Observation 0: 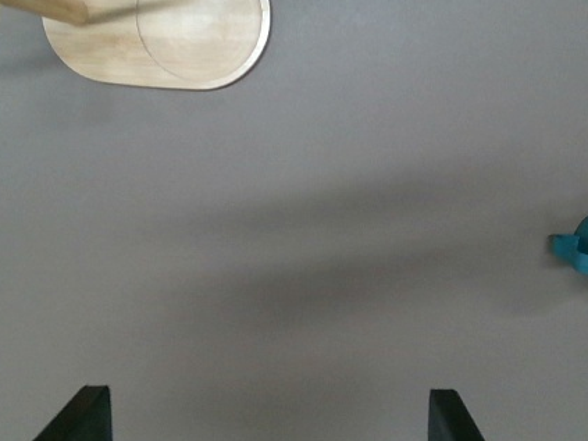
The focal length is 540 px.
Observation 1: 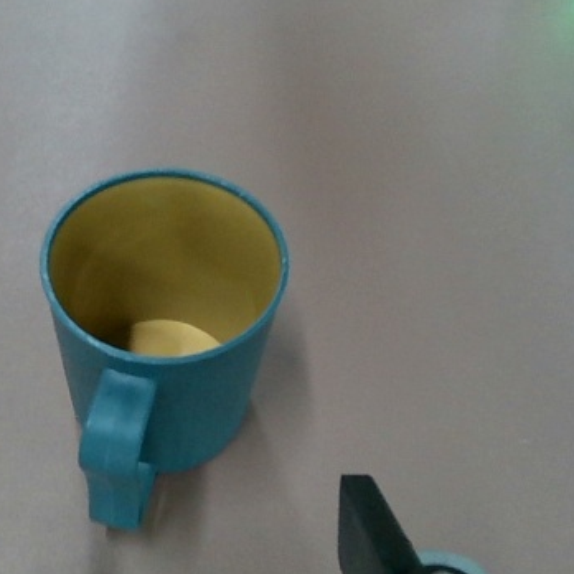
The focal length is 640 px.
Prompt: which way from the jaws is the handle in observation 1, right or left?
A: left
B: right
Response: A

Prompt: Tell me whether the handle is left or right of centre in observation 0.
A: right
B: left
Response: A

